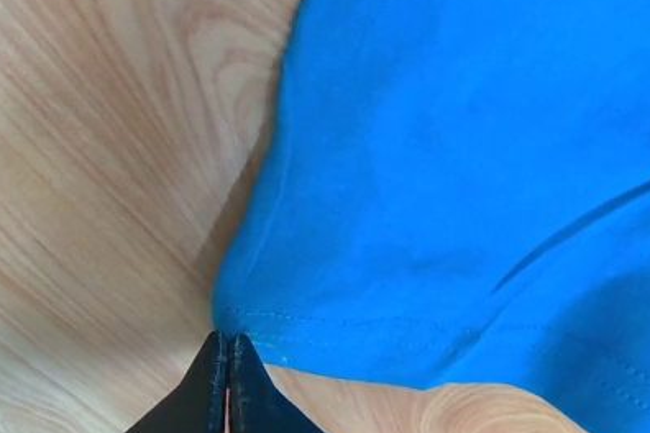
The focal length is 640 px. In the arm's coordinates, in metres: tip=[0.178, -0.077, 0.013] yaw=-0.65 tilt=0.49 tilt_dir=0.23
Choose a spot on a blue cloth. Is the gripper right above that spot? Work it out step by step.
Blue cloth: at (499, 197)
Spot straight below the gripper: (218, 342)
Offset right in the picture ≈ 0.073 m
Offset up in the picture ≈ 0.030 m
Picture right, in the arm's axes = (cos(yaw), sin(yaw)) = (cos(-0.65), sin(-0.65)) = (0.796, -0.605)
Picture up, in the arm's axes = (-sin(yaw), cos(yaw)) = (0.605, 0.796)
Move = offset right × picture right + offset up × picture up = 0.073 × (0.796, -0.605) + 0.030 × (0.605, 0.796) = (0.076, -0.020) m
New position = tip + move = (0.178, -0.077) + (0.076, -0.020) = (0.254, -0.097) m
Distance to move = √(0.076² + (-0.020)²) = 0.079 m
Lined up (within 0.02 m)? 0.079 ≥ 0.02, so no
